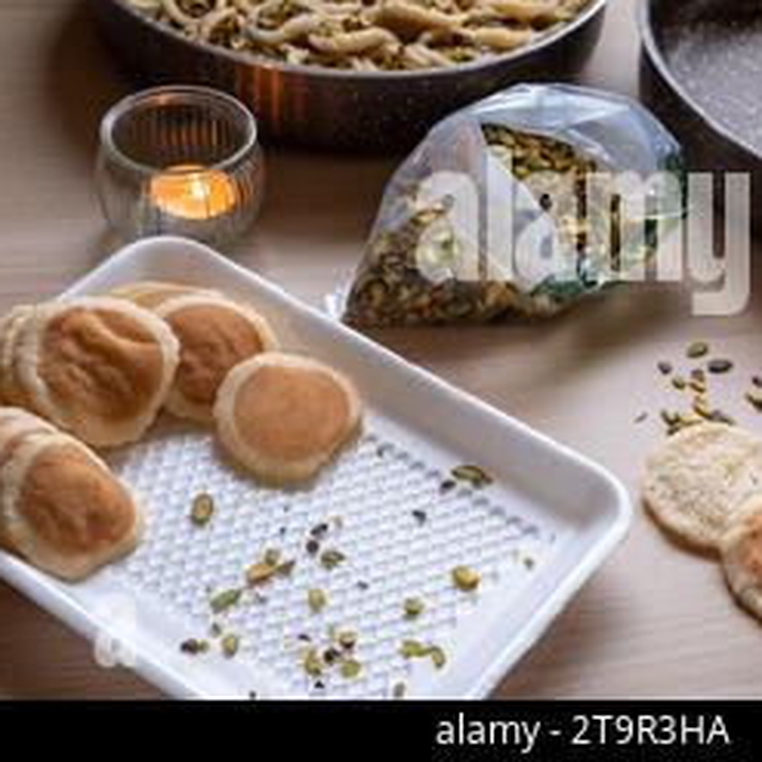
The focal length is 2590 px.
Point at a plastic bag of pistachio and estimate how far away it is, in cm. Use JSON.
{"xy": [519, 211], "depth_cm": 116.4}
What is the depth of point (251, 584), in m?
1.047
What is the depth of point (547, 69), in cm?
125.9
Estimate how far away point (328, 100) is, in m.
1.216
